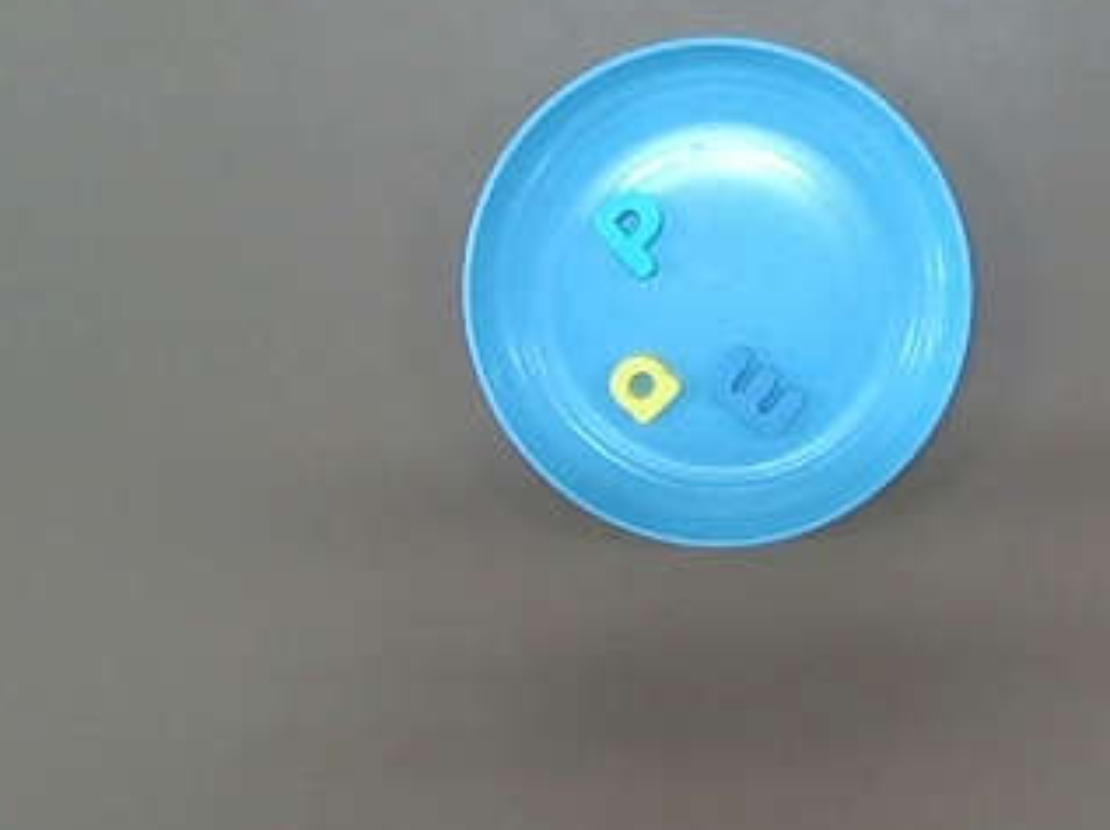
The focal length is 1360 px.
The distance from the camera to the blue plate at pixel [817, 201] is 537 mm.
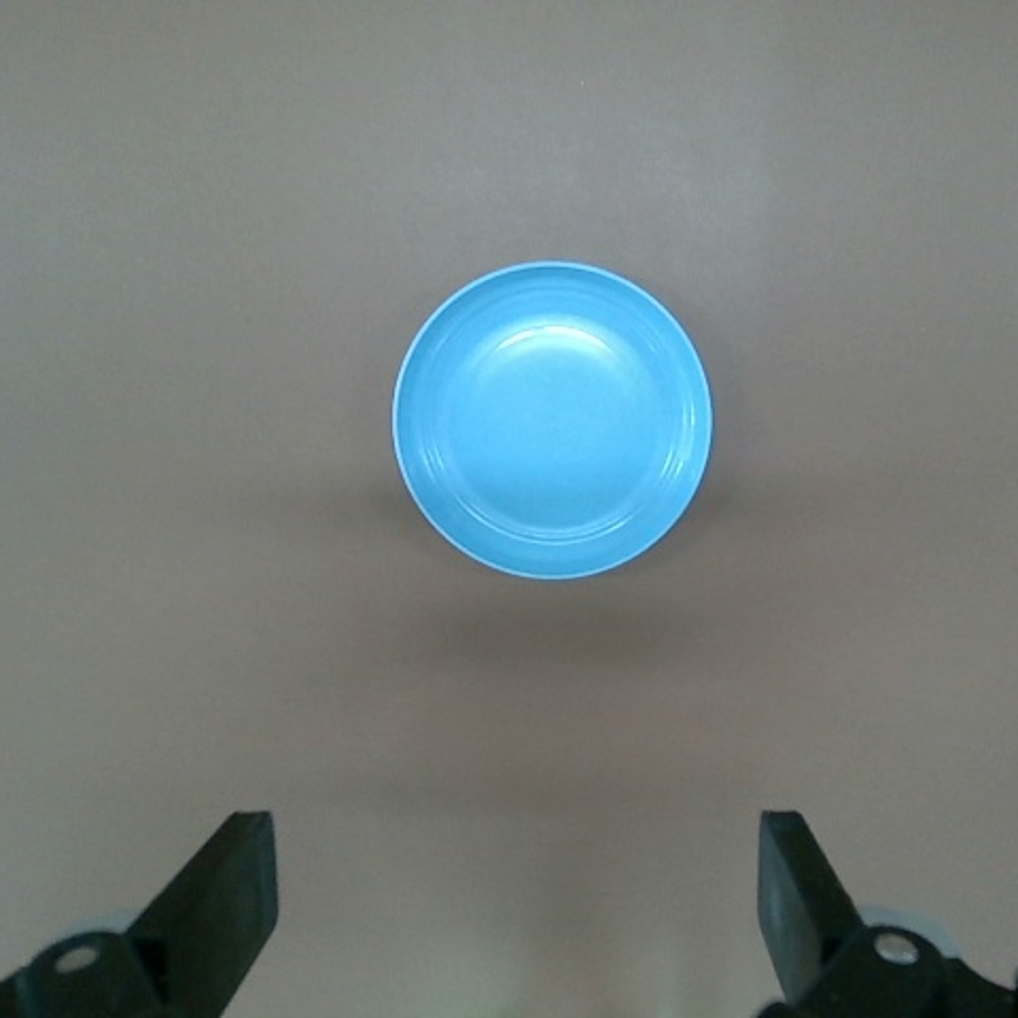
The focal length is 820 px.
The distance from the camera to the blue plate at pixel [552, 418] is 527 mm.
